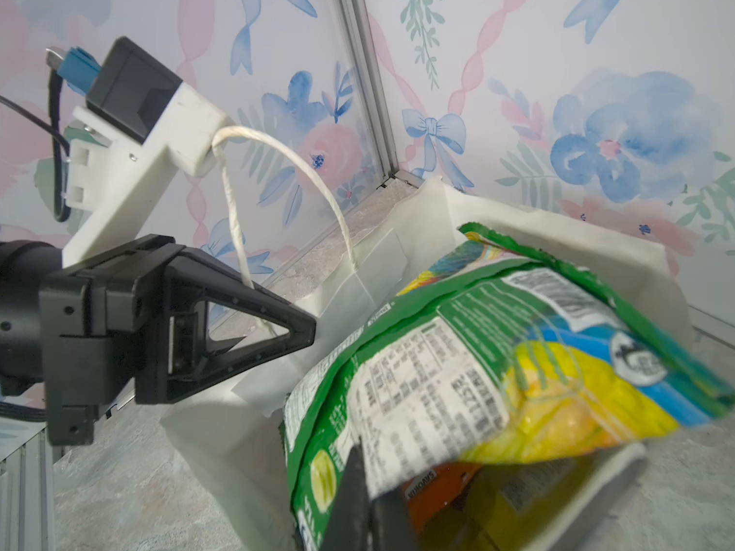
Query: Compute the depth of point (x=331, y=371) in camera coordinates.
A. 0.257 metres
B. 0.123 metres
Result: B
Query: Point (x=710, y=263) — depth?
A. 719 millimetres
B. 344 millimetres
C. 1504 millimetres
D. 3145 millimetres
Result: B
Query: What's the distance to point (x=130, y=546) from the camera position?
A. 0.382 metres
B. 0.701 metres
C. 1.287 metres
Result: A
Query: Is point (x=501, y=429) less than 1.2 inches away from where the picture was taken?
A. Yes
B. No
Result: B
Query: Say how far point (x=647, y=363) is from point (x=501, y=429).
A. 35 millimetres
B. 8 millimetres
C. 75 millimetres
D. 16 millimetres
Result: A
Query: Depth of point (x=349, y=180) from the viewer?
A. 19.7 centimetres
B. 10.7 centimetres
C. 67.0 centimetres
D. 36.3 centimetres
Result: C
